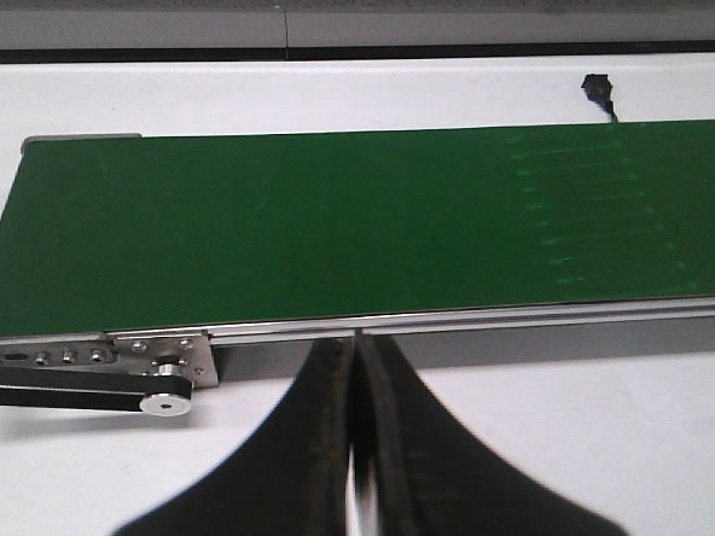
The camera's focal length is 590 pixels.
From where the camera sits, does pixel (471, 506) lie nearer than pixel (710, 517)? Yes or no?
Yes
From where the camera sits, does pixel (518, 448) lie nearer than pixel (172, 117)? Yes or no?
Yes
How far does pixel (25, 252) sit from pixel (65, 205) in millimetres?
38 millimetres
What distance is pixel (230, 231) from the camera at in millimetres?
361 millimetres
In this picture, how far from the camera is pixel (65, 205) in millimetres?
368 millimetres
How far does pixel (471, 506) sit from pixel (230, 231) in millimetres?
313 millimetres
